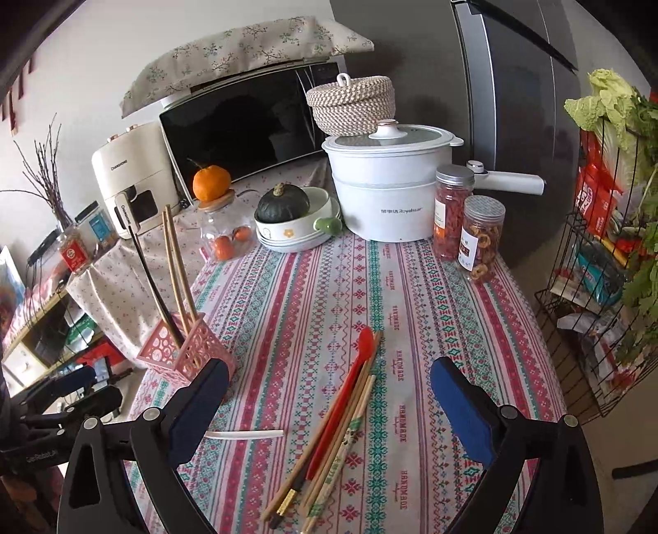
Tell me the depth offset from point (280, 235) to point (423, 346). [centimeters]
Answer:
-14.3 cm
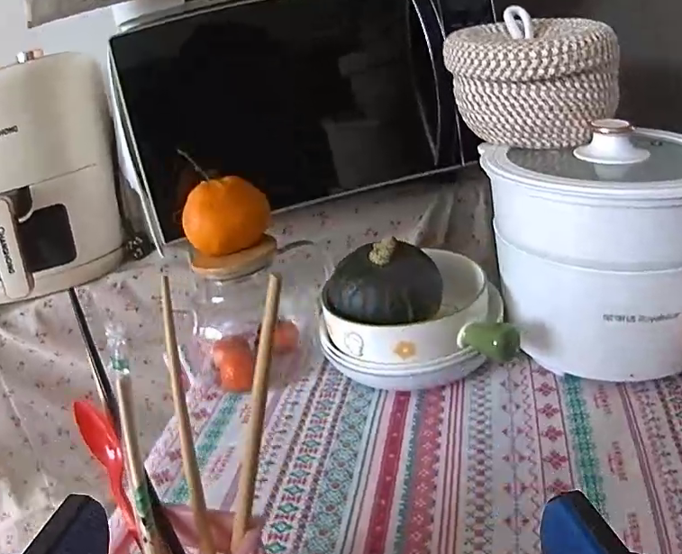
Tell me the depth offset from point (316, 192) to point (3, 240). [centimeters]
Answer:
-11.2 cm
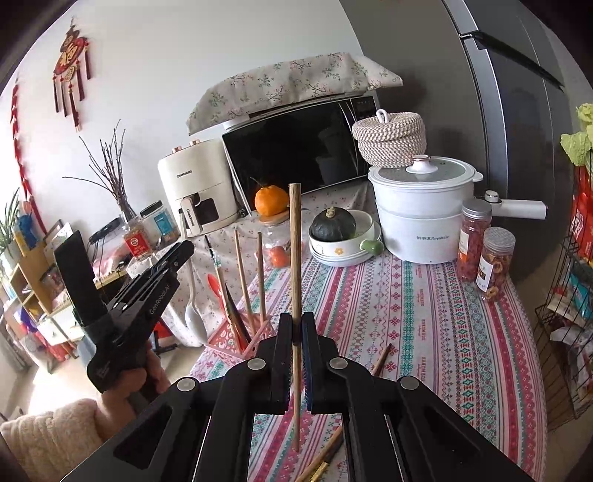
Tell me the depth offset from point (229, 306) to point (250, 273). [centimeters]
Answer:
45.4 cm
